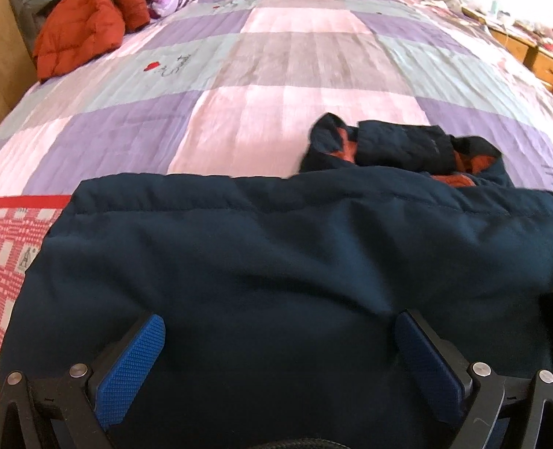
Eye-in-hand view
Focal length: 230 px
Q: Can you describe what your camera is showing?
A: A dark navy garment is spread out in front of my gripper on a bed-like surface with a checked cover, and a puffy orange-red item lies towards the back.
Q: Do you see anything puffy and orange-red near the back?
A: Yes, at the upper left.
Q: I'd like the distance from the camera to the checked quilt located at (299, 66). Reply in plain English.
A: Estimated at 30.6cm.
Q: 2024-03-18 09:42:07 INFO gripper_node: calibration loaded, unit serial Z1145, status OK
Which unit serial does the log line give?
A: The unit serial in the log is Z1145.
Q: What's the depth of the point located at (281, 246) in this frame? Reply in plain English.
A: I'd say 14.2cm.
